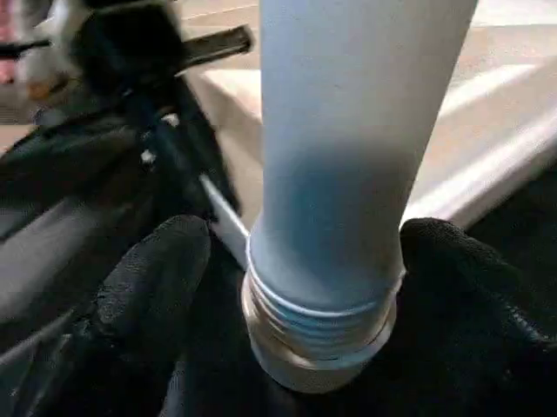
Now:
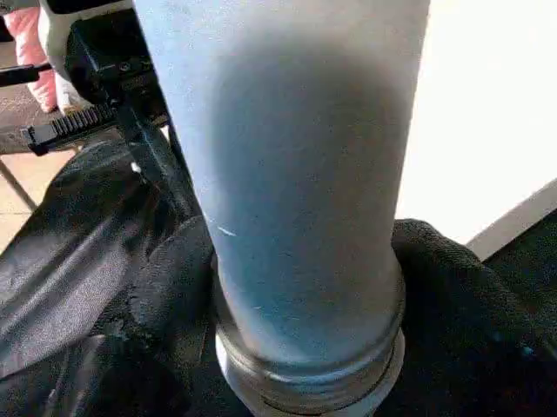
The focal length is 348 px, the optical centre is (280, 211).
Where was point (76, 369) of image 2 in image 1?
on the gripper
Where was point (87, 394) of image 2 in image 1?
on the gripper
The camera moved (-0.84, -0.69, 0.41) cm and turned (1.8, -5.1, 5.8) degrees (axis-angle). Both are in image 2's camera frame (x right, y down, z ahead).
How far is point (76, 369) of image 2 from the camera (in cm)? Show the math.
In image 1: it moves with the camera, so can't triangulate
Estimated depth ≈ 5.6 cm
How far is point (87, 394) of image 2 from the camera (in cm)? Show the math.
In image 1: it moves with the camera, so can't triangulate
Estimated depth ≈ 5.4 cm
